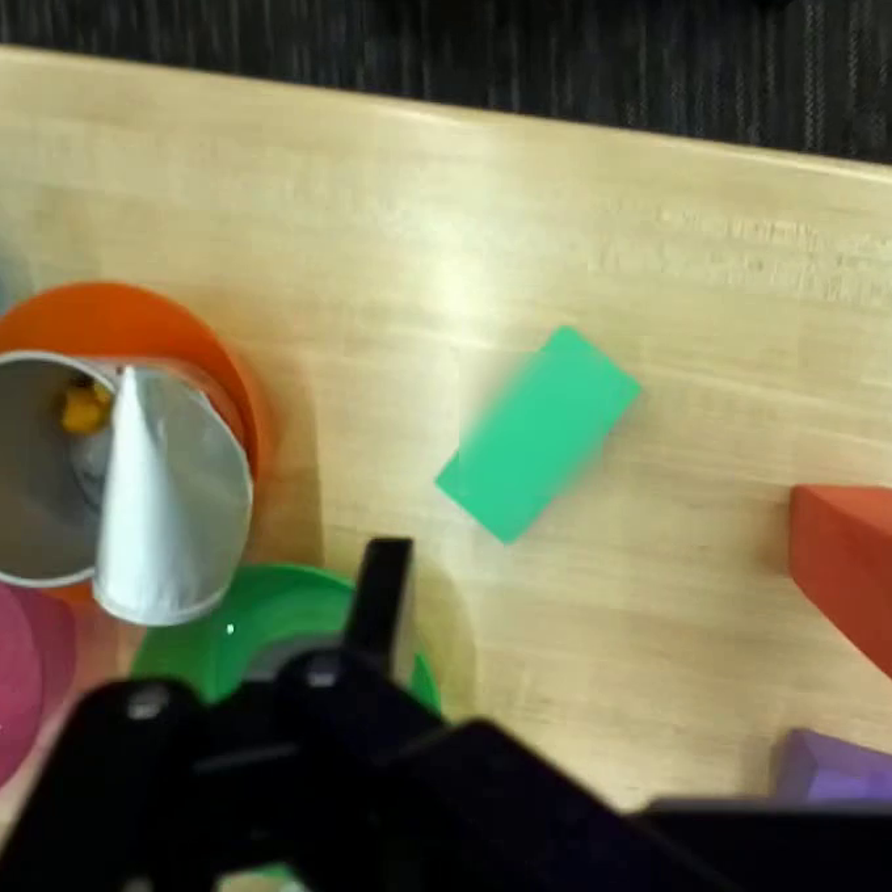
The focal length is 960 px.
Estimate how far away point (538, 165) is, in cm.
36.5
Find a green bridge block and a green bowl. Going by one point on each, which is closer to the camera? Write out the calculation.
Green bridge block: pixel (535, 432), depth ≈ 33.5 cm
Green bowl: pixel (243, 625), depth ≈ 39.1 cm
Compare the depths: 33.5 < 39.1
Answer: green bridge block
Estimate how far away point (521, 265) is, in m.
0.369
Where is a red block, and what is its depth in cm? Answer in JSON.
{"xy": [871, 576], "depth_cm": 27.0}
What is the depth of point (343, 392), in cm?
38.2
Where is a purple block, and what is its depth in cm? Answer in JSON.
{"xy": [876, 773], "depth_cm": 34.8}
